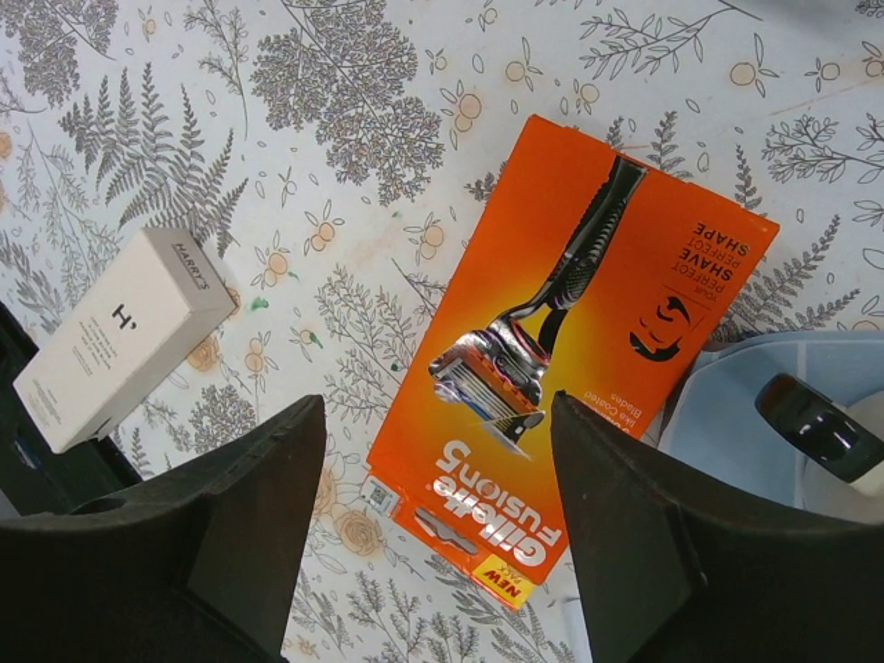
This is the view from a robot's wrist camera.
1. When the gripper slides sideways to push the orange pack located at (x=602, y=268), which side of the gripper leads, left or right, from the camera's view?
right
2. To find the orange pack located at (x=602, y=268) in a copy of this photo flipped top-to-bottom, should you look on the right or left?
right
